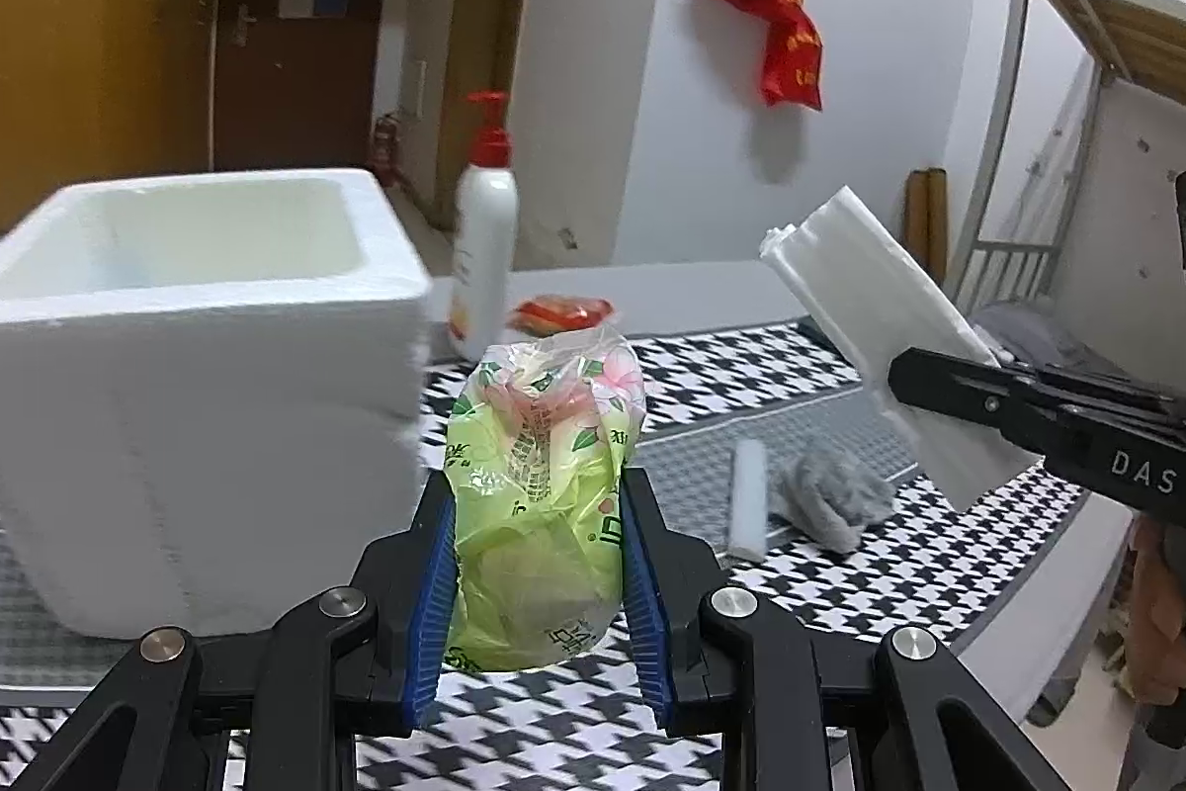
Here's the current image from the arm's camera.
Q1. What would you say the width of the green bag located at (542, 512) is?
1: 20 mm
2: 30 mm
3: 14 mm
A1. 2: 30 mm

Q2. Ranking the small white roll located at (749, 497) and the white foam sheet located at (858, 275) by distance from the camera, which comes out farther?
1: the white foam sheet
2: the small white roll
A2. 2: the small white roll

